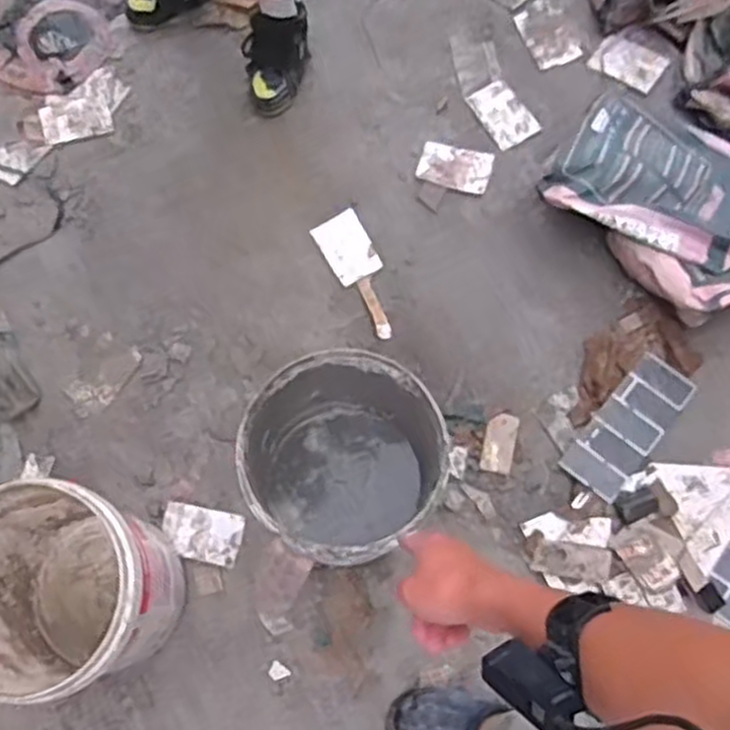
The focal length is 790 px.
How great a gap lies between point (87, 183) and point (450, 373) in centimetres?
88.1

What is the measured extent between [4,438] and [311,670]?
0.748 metres

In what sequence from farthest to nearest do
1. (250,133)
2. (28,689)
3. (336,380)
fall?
1. (250,133)
2. (336,380)
3. (28,689)

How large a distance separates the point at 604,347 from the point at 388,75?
30.11 inches

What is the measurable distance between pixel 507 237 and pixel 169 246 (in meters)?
0.700

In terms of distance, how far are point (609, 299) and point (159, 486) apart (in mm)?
953

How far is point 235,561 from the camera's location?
1.441 m

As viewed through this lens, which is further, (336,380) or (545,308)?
(545,308)

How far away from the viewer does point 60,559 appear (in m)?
1.458

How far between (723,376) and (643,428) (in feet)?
0.621

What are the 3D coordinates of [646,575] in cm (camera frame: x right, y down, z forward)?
(49.1, 37.0, 136.2)

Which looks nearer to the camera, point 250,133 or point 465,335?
point 465,335

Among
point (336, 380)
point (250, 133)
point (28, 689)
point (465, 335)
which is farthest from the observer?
point (250, 133)

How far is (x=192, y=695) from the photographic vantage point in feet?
4.513

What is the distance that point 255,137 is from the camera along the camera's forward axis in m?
1.750

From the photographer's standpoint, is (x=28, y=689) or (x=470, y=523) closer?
(x=28, y=689)

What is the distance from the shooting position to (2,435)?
5.029 ft

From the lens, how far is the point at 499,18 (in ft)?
6.091

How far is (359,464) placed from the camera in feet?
4.551

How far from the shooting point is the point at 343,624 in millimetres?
1398

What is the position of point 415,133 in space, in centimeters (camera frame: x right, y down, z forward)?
(10.7, -48.8, 174.0)

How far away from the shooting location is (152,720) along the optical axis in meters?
1.360

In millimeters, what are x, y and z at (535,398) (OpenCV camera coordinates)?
(327, 68, 1531)
